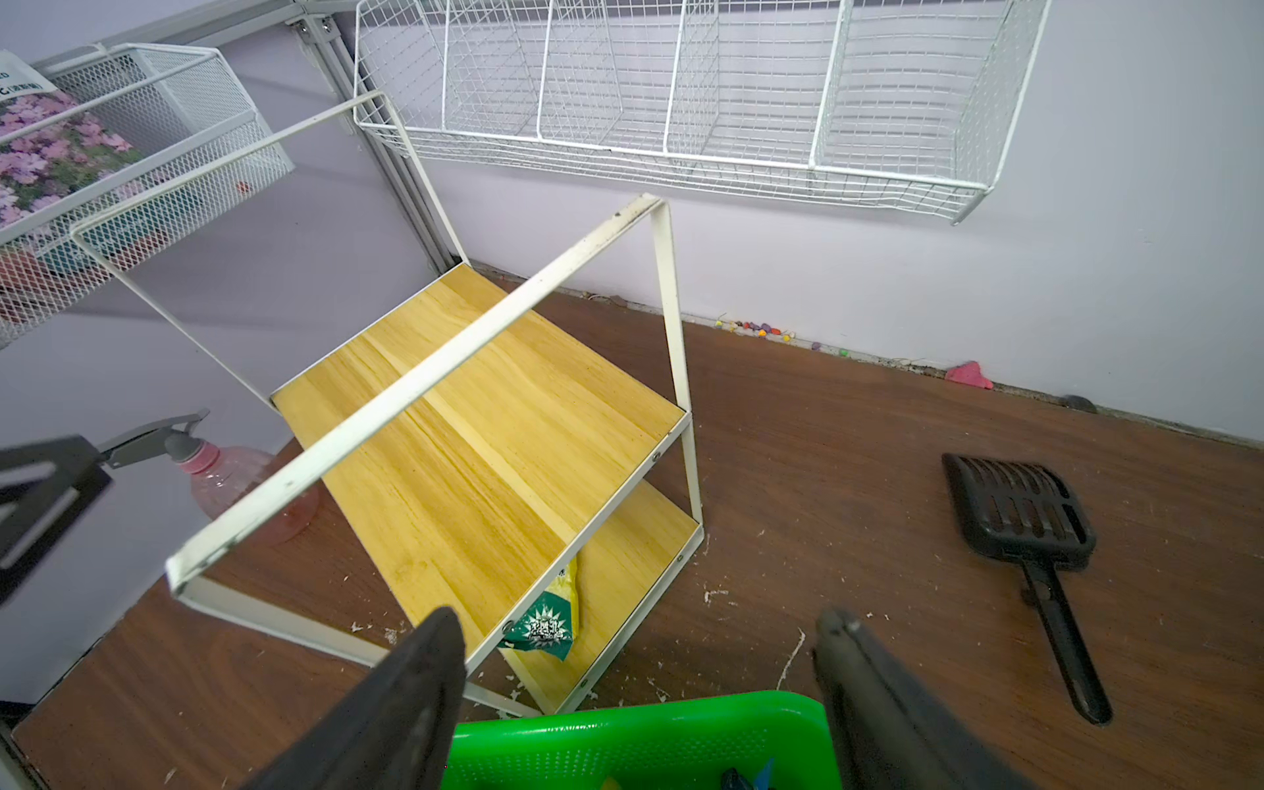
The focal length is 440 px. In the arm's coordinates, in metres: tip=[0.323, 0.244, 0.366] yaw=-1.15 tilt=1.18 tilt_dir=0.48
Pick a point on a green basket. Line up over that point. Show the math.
Green basket: pixel (664, 747)
Where the gripper would land: (686, 748)
Error right in the image: about -0.015 m
Error up in the image: about 0.000 m
Image right, in the arm's axes = (cos(yaw), sin(yaw)) = (cos(-1.15), sin(-1.15)) = (0.408, -0.913)
Image up, in the arm's axes = (-sin(yaw), cos(yaw)) = (0.913, 0.408)
Move = error right * image right + error up * image up = -0.015 * (0.408, -0.913) + 0.000 * (0.913, 0.408) = (-0.006, 0.014) m
New position = tip + move = (0.323, 0.244) + (-0.006, 0.014) = (0.317, 0.258) m
Length of the move = sqrt((-0.006)^2 + 0.014^2) = 0.015 m
Lined up already (within 0.02 m)? 0.015 < 0.02, so yes
